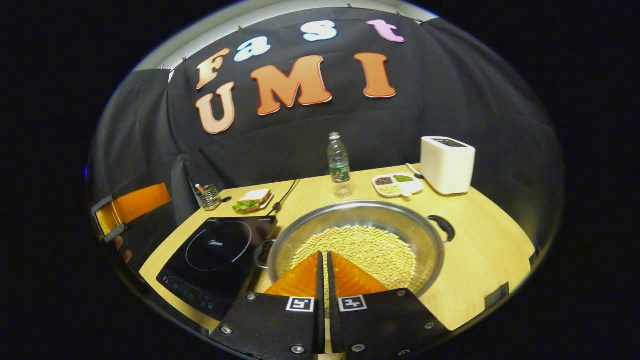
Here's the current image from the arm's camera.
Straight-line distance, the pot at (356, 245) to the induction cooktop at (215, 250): 30.2 centimetres.
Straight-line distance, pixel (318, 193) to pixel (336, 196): 7.7 centimetres.
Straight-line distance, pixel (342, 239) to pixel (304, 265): 19.4 centimetres.
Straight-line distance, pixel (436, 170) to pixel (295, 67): 73.9 centimetres.
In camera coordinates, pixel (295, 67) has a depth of 54.0 centimetres.
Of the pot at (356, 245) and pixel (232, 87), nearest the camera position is the pot at (356, 245).
